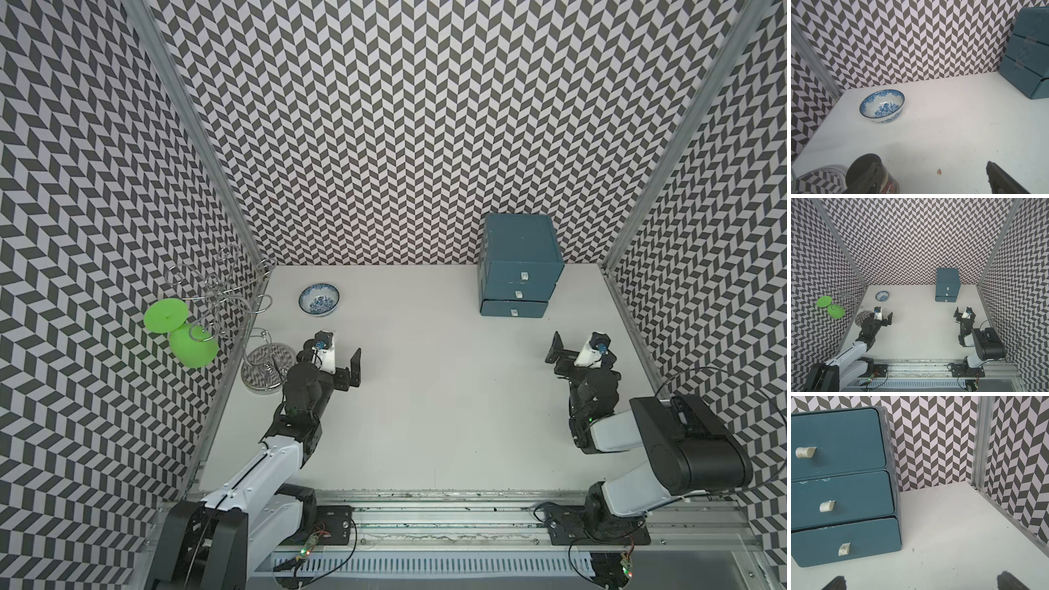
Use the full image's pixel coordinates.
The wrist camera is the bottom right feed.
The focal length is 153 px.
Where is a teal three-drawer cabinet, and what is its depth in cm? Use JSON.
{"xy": [814, 448], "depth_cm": 18.3}
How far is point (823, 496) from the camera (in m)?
0.210
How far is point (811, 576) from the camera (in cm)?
25.8
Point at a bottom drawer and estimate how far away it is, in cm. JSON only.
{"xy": [843, 545], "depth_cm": 25.5}
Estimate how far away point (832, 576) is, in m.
0.254
